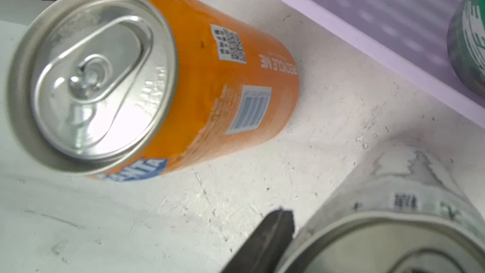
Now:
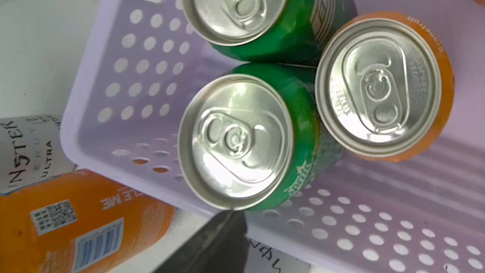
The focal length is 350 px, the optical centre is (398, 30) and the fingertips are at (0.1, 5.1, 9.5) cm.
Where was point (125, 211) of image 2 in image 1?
[273, 81]
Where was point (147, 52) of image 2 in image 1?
out of view
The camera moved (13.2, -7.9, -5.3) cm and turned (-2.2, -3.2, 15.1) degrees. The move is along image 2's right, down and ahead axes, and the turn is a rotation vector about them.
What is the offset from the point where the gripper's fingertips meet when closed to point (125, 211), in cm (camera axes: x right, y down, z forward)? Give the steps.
In image 1: (273, 81)
Lens distortion: small
Without the rotation = (273, 81) rotated by (2.2, 3.2, -15.1) degrees = (310, 94)
Parallax in x = 310 - 125 = 185 px
Pixels from centre = 310 - 398 = -88 px
Depth = (focal length × move right - pixels from centre × move ahead) / parallax = (350 × 13.2 - (-88) × (-5.3)) / 185 = (4620 - 466.4) / 185 = 4153.6 / 185 = 22.5 cm
Right of the camera ≈ -17.6 cm
Down from the camera ≈ 10.9 cm
Offset = (right, down, depth) - fingertips = (-17.6, 10.9, 22.5) - (0.1, 5.1, 9.5) = (-17.7, 5.8, 13.0) cm
Between the fingers? no
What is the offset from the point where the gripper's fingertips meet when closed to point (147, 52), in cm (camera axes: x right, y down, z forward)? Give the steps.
In image 1: out of view, so can't triangulate
Depth ≈ 23.3 cm
Right of the camera = (x - centre x) × depth / focal length = (147 - 398) × 23.3 / 350 = -16.7 cm
Down from the camera = (y - centre y) × depth / focal length = (52 - 30) × 23.3 / 350 = 1.5 cm
Offset = (right, down, depth) - fingertips = (-16.7, 1.5, 23.3) - (0.1, 5.1, 9.5) = (-16.8, -3.6, 13.8) cm
Between the fingers? no
